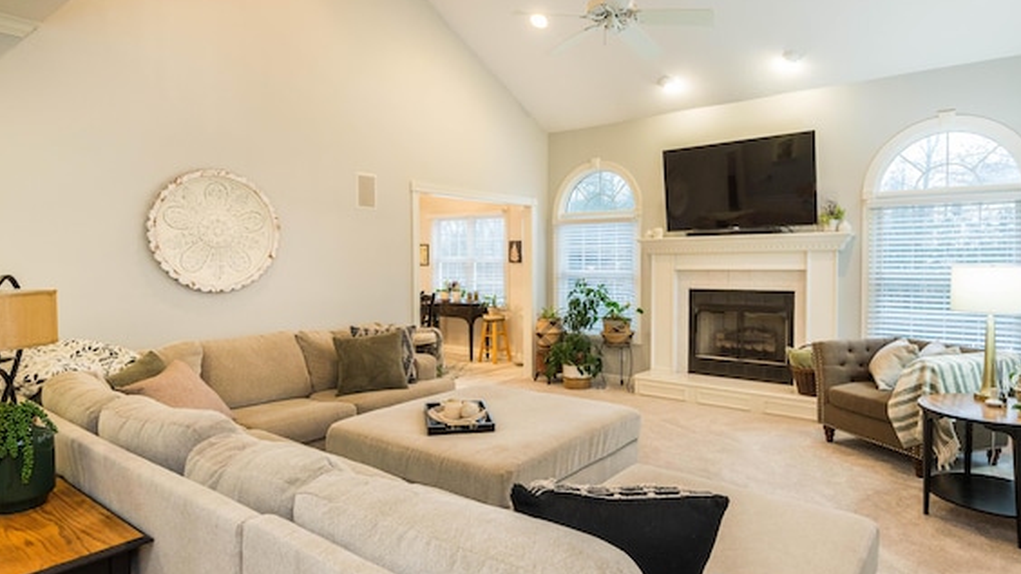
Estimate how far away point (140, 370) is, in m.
3.419
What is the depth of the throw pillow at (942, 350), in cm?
461.3
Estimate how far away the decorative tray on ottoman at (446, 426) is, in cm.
335.4
